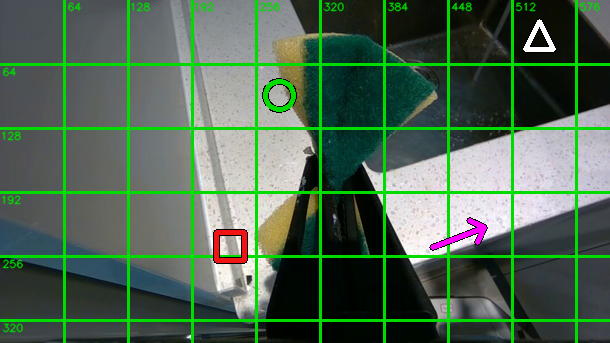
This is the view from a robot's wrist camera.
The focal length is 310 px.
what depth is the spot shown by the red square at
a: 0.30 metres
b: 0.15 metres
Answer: a
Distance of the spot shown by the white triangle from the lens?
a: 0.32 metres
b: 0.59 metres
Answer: b
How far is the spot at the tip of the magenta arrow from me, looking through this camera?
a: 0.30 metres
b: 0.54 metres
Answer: a
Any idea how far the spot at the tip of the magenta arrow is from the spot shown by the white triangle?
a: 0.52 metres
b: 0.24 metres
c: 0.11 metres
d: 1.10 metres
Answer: a
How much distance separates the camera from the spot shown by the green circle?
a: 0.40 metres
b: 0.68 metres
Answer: a
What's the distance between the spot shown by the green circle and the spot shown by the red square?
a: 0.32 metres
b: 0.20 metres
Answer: b
